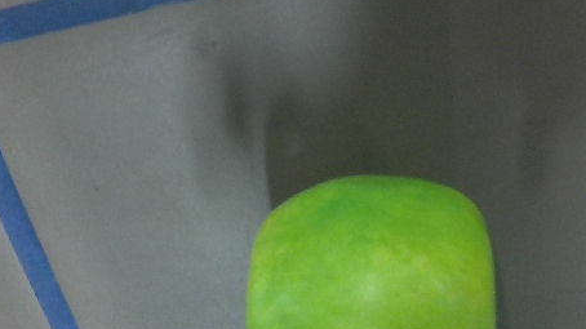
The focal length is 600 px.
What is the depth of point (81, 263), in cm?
21.6
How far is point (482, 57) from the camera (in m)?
0.193
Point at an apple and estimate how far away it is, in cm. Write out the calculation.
Position in the image: (372, 280)
Edge pixels: (247, 314), (495, 314)
Apparent size = 495 - 247 = 248 px
Actual size ≈ 6.7 cm
Distance = focal length × actual size / apparent size = 600 × 6.7 / 248 = 16.2 cm
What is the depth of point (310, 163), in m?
0.205
